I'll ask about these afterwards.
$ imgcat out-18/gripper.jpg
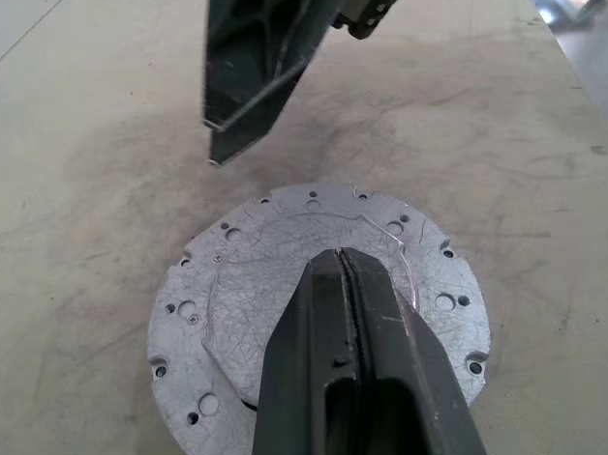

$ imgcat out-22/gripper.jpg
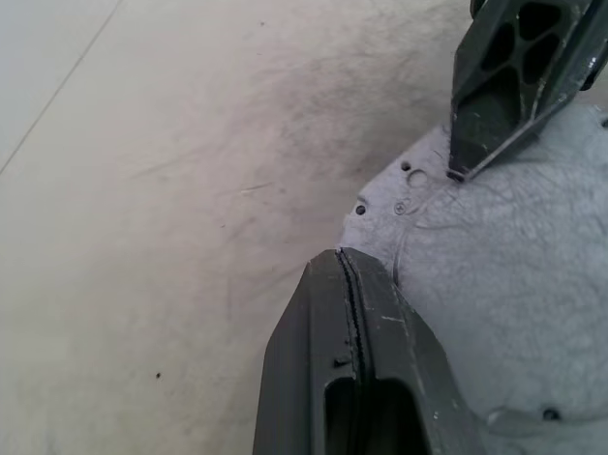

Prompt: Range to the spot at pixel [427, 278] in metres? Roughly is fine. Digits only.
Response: 0.09

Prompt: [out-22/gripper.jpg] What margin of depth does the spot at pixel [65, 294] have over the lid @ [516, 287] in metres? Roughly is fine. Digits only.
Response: 0.05

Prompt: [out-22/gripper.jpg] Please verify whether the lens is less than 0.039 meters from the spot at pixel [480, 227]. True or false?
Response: False.

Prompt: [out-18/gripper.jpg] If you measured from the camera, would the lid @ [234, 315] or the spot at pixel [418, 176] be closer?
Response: lid @ [234, 315]

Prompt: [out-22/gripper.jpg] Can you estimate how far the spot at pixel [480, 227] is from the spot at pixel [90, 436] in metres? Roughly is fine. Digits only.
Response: 0.12

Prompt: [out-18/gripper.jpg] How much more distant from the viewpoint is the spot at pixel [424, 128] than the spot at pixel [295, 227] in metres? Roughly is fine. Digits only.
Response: 0.04

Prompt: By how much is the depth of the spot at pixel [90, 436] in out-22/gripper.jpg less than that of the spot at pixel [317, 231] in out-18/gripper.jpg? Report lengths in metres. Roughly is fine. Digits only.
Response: 0.03

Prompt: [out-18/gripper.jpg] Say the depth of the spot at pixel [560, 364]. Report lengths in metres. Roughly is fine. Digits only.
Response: 0.11

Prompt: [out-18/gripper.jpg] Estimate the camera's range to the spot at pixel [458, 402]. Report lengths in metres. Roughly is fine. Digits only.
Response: 0.06

